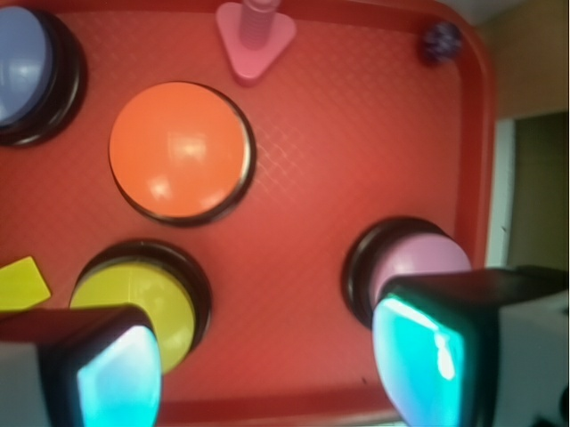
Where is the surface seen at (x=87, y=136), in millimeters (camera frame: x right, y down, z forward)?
(-117, -52, 181)

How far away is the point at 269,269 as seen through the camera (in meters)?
0.20

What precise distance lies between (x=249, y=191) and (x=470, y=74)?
0.18 metres

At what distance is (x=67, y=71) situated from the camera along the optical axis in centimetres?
16.5

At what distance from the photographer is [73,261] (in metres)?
0.19

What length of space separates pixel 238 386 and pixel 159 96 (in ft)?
0.66

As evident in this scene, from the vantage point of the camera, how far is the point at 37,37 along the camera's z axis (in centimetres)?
14.5

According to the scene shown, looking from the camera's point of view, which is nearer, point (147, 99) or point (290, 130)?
point (147, 99)

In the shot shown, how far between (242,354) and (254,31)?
0.21 m

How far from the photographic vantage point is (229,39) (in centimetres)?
17.5

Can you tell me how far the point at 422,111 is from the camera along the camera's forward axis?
0.21 meters

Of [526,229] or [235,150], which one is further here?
[526,229]

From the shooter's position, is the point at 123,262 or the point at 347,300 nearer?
the point at 123,262

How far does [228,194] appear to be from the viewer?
166 mm

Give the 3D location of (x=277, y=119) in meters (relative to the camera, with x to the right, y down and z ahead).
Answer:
(0.004, -0.065, 0.195)

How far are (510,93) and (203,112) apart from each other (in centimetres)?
20.2

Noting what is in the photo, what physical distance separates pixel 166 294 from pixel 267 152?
0.11 meters

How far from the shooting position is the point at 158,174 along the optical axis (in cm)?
15.7

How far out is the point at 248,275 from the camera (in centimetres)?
20.3

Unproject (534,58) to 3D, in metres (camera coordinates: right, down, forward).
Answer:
(0.162, -0.098, 0.158)

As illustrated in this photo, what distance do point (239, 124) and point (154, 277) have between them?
0.317 feet
